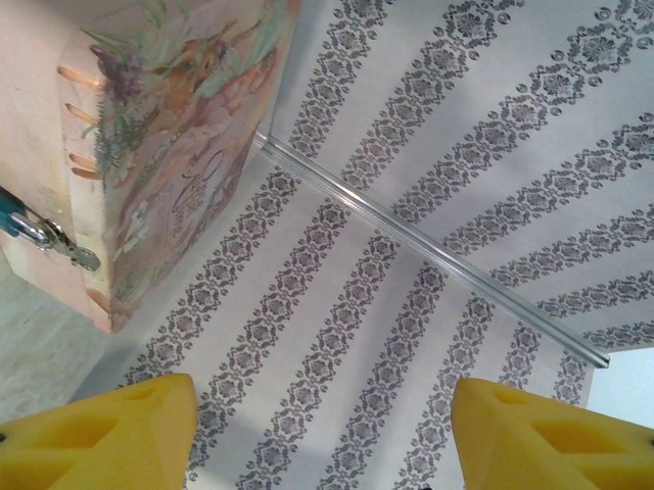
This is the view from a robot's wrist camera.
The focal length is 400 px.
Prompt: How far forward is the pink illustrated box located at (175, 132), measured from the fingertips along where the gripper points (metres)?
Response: 0.132 metres ahead.

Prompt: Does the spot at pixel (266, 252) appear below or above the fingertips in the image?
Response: The spot at pixel (266, 252) appears above the fingertips in the image.

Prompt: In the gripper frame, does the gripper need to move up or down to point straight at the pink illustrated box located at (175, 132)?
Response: Shift up.

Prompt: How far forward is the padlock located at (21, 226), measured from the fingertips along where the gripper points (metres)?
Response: 0.113 metres ahead.

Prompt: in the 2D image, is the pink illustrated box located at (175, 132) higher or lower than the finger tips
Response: The pink illustrated box located at (175, 132) is higher in the 2D image.

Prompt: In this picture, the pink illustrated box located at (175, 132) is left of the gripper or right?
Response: Left, no doubt.

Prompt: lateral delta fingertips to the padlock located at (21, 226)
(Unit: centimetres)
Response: Looks like 15.1 centimetres to the left.

